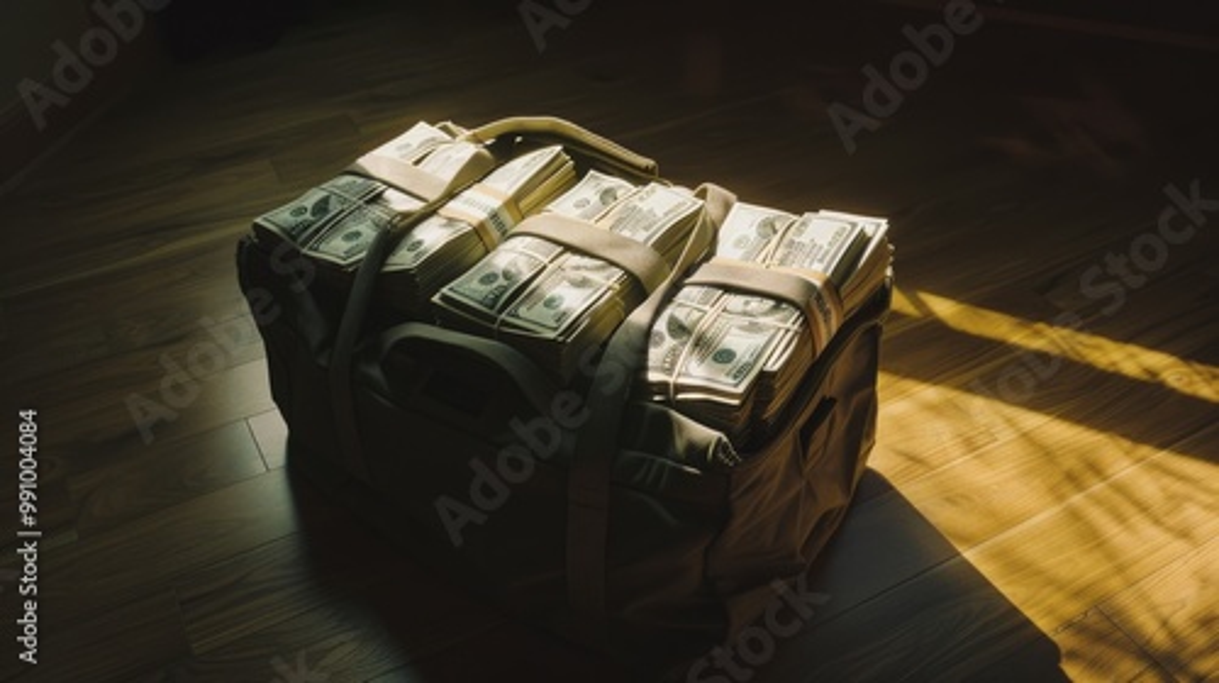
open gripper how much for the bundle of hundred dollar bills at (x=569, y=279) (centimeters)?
8.1 cm
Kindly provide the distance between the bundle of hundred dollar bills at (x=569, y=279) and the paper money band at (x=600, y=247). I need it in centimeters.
2.9 cm
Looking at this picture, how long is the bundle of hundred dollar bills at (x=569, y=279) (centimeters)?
14.7 cm
